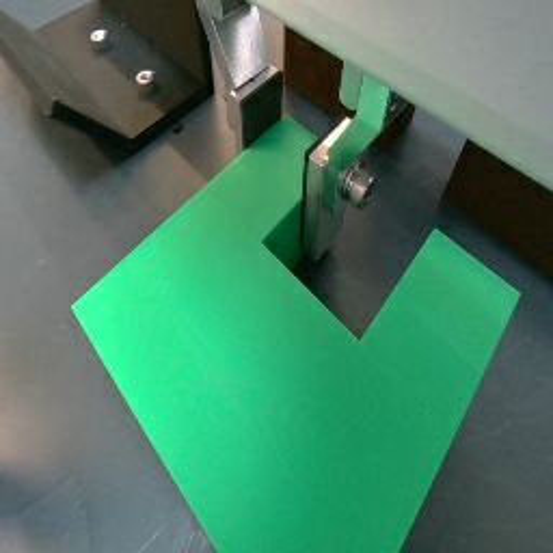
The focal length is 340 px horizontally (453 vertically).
point (x=251, y=124) camera range: 13.8 centimetres
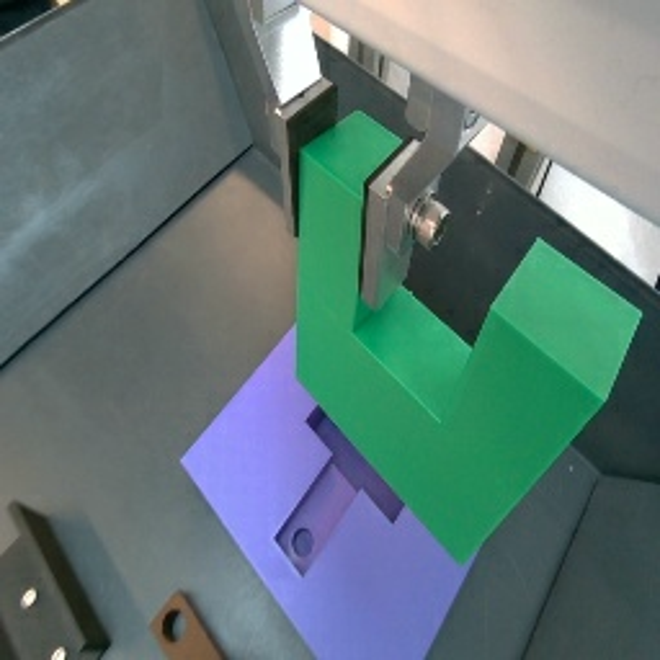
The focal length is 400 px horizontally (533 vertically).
point (x=601, y=377) camera range: 9.5 centimetres
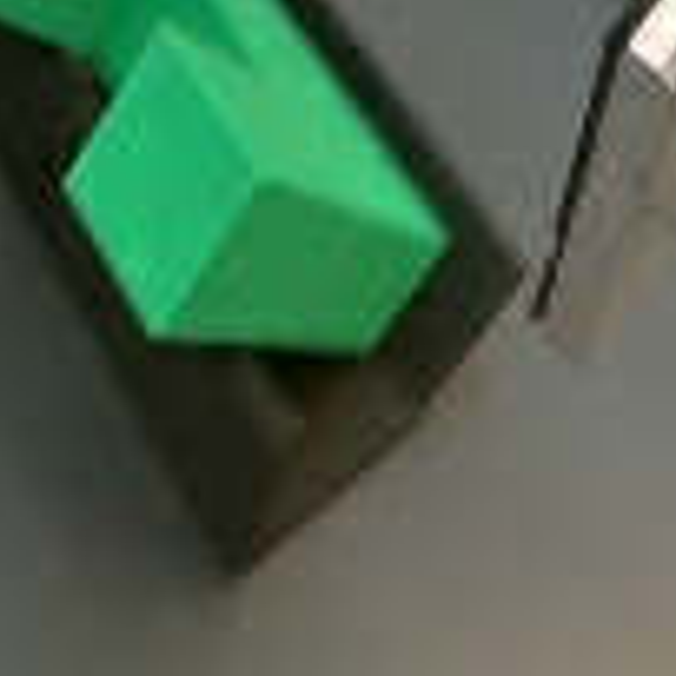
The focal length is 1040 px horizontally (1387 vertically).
point (x=301, y=367) camera range: 26.4 centimetres
